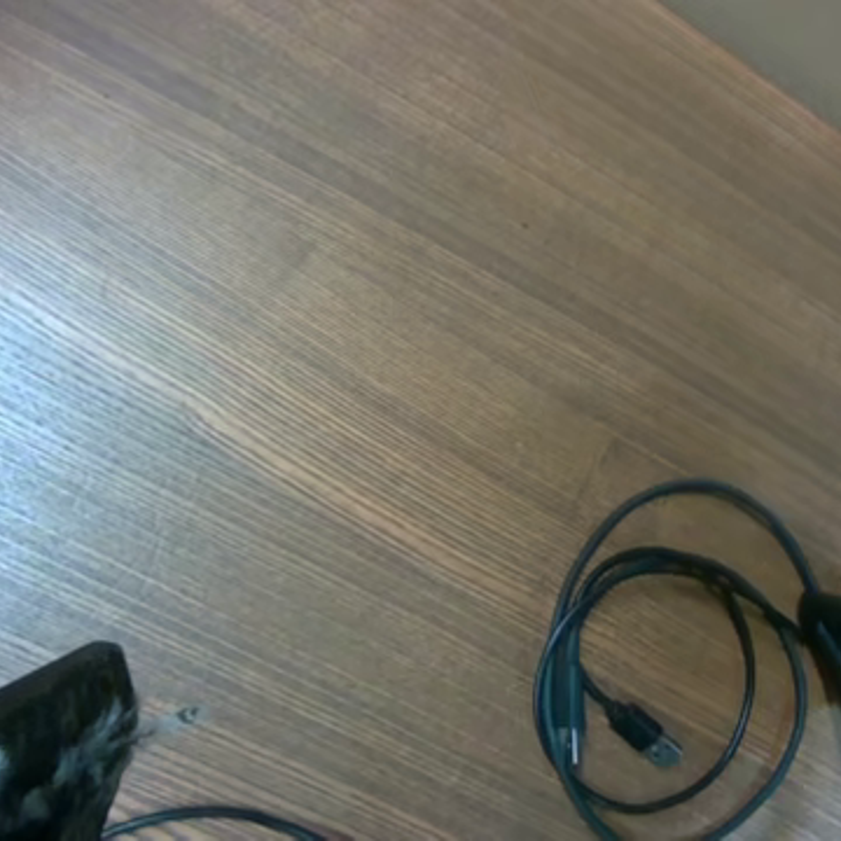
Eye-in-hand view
<question>Should the end effector go left or right so it's aligned with the plug at (631,723)?</question>
<answer>Right.</answer>
<question>Along the approach direction, how far is the plug at (631,723) past the fingertips? No need to be exact.</question>
<answer>0.16 m.</answer>
